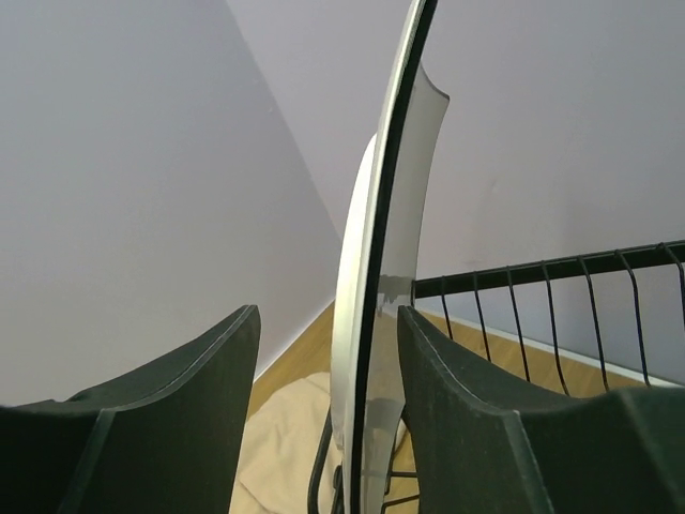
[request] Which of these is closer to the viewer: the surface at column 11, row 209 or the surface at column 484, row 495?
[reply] That would be the surface at column 484, row 495.
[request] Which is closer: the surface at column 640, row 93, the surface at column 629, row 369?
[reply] That would be the surface at column 640, row 93.
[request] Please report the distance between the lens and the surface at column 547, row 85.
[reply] 14.5 inches, roughly.
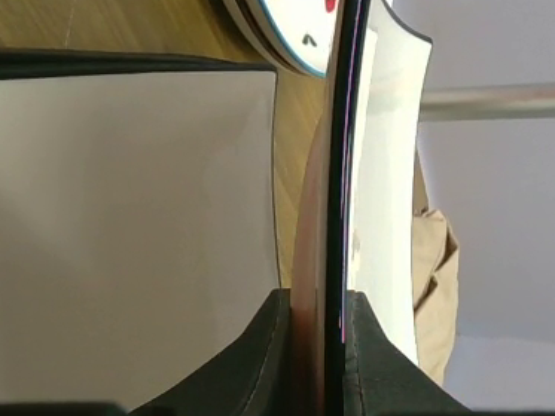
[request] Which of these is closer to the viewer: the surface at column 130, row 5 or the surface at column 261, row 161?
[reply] That would be the surface at column 130, row 5.
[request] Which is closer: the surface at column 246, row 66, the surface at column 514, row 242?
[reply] That would be the surface at column 246, row 66.
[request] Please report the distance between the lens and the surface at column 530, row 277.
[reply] 30.0 inches, roughly.
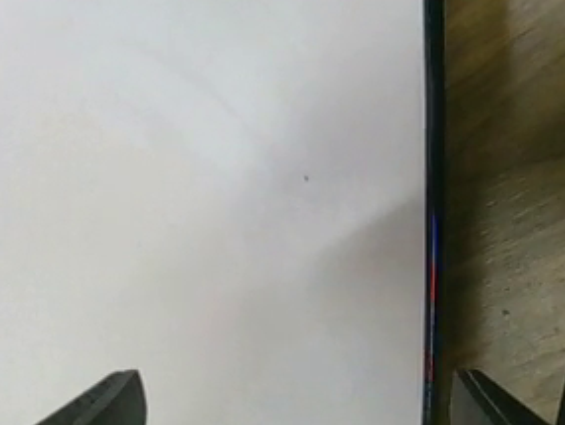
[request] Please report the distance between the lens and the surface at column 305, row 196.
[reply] 7.4 inches, roughly.
